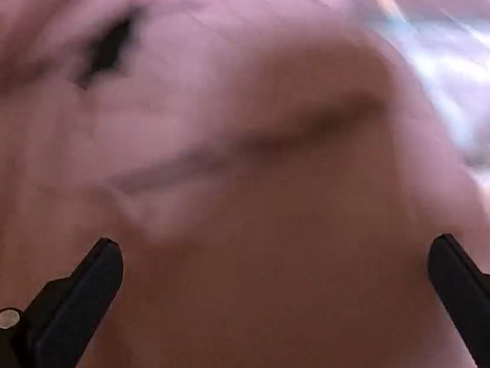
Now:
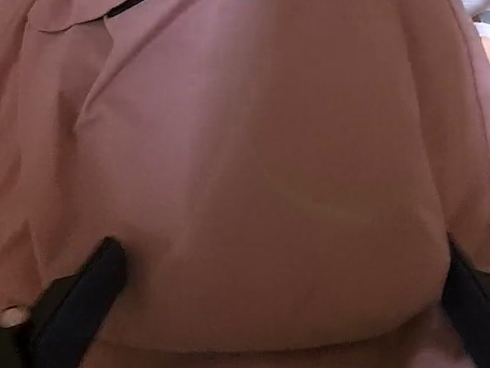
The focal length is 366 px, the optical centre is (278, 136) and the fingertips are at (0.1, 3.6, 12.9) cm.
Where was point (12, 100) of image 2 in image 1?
[10, 254]
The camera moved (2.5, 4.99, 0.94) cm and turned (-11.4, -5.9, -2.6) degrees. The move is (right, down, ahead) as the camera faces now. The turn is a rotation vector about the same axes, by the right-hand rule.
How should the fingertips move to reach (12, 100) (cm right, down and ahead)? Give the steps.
In image 1: (10, 254)
Lens distortion: too large to triangulate
Depth ≈ 18.5 cm
Right of the camera ≈ -16.8 cm
Down from the camera ≈ -2.3 cm
From the fingertips = (right, down, depth) − fingertips = (-16.8, -2.3, 18.5) − (0.1, 3.6, 12.9) = (-16.9, -5.9, 5.6) cm
Would the fingertips close on that exact spot? no
